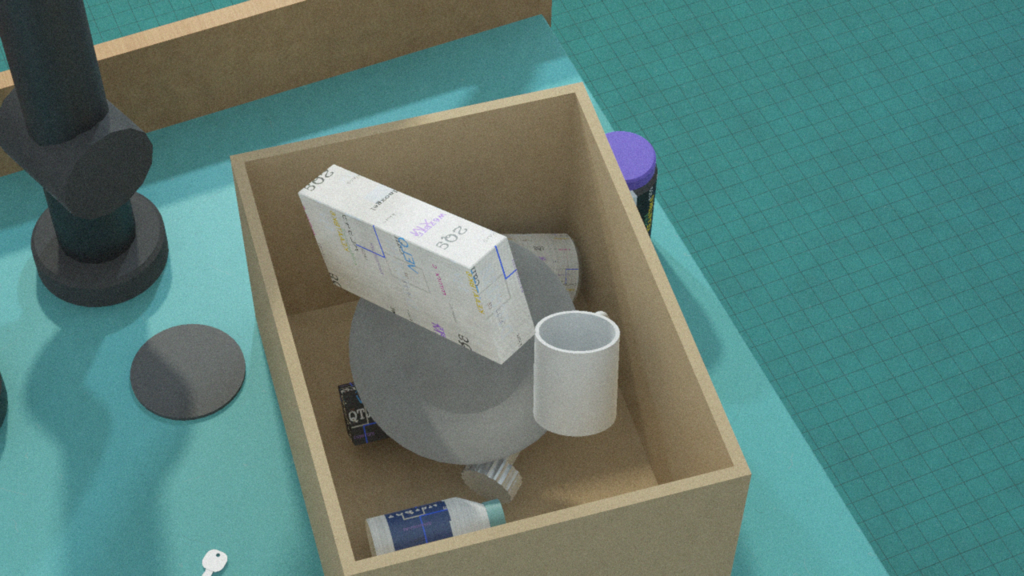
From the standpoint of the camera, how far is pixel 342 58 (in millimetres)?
1910

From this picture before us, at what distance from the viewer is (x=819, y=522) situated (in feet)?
5.33

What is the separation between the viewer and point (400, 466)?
1648 millimetres

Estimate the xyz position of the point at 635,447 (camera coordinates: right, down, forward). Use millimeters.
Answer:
(106, 137, 1663)

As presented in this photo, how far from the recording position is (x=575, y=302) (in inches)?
69.14

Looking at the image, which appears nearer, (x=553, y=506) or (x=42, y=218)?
(x=553, y=506)

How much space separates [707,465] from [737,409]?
0.752 ft

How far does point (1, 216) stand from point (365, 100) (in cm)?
36.6

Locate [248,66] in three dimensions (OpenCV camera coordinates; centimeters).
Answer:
(-25.4, -21.4, 186.5)

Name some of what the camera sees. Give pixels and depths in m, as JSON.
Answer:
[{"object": "mug", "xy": [576, 373], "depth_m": 1.501}, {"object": "coaster", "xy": [187, 372], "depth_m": 1.704}]

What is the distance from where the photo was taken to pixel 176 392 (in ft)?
5.55

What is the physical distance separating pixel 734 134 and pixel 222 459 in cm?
140.6

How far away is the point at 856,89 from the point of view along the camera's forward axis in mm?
2938

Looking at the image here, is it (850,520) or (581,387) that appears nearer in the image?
(581,387)

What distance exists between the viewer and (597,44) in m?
2.99

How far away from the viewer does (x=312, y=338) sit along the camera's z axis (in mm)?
1729

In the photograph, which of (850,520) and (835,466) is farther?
(835,466)

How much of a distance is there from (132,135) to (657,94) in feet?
4.65
